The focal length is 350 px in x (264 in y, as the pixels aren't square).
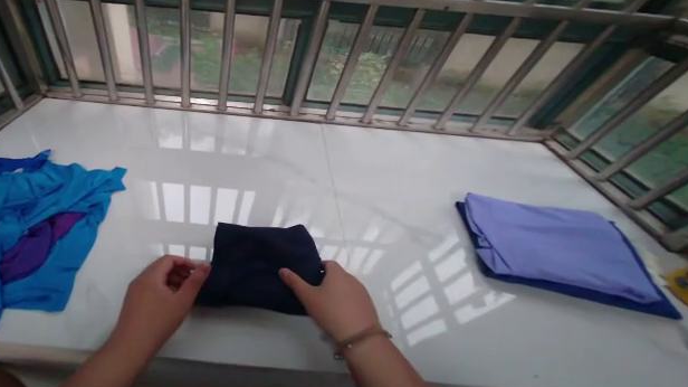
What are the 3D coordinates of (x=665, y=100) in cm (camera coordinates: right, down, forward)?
(69.4, -29.1, 95.5)

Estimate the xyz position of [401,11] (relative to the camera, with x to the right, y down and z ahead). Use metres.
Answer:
(0.134, -0.510, 0.711)

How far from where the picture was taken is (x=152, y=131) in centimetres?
94.8

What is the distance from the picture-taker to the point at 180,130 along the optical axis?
949 millimetres

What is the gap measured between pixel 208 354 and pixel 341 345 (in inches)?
6.89

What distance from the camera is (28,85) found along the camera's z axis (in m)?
0.683

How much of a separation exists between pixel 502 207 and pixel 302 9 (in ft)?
2.229

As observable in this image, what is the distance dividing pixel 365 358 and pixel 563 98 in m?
0.998

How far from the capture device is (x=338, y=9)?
67.5 cm

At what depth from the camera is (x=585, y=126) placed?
116.8 cm

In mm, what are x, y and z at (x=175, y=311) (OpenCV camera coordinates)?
(-211, 193, 454)

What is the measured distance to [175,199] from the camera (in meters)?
1.346

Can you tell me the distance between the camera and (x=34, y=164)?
57.1 centimetres

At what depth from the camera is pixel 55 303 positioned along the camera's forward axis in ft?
1.482

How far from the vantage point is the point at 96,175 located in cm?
59.0

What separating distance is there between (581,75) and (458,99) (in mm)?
296

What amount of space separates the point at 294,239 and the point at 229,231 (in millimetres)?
105

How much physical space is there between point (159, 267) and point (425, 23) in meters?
0.817
